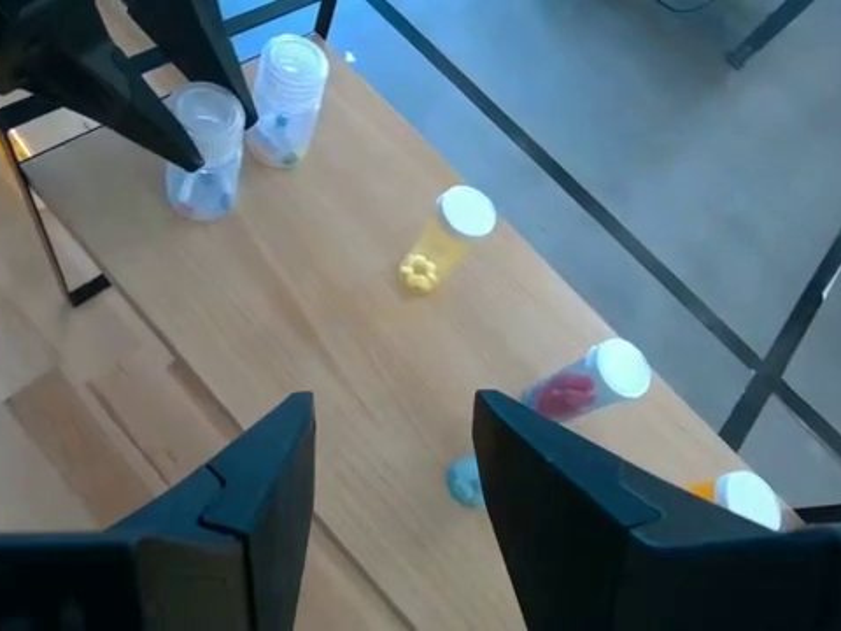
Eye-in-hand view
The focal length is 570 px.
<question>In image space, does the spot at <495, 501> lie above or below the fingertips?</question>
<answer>The spot at <495, 501> appears below the fingertips in the photo.</answer>
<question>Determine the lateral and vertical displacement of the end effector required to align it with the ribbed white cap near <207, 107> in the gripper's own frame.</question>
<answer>It's 2.8 in to the left and 2.1 in up in the gripper's frame.</answer>
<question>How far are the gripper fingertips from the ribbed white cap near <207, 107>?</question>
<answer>Something like 7.2 in.</answer>
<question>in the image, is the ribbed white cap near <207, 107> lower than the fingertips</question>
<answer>No.</answer>
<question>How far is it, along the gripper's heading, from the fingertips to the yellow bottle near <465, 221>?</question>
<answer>Roughly 6.1 in.</answer>
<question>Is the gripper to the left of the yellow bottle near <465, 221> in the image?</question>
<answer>Yes</answer>
